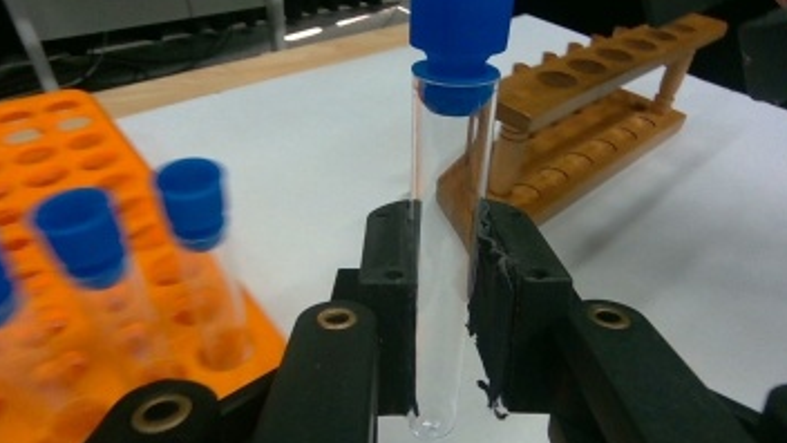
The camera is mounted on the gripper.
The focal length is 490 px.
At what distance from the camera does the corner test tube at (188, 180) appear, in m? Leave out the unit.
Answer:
0.115
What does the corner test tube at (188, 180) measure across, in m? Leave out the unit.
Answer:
0.014
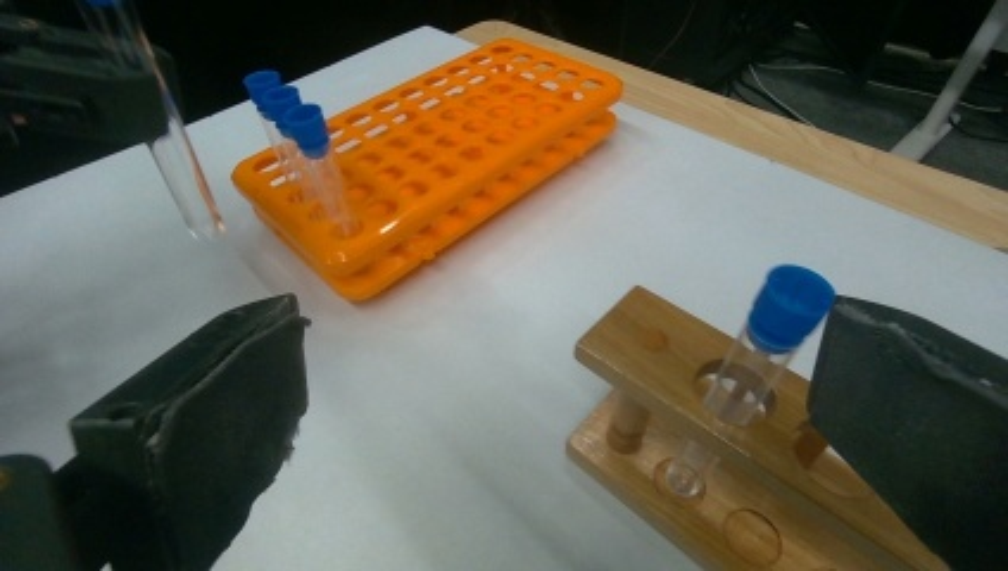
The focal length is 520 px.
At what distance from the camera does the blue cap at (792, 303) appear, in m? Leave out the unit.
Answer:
0.122
